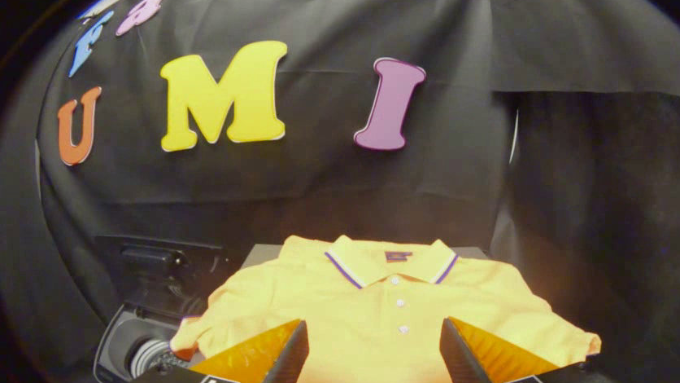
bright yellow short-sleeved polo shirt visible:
yes
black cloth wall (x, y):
(582,209)
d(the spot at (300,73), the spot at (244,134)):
0.224 meters
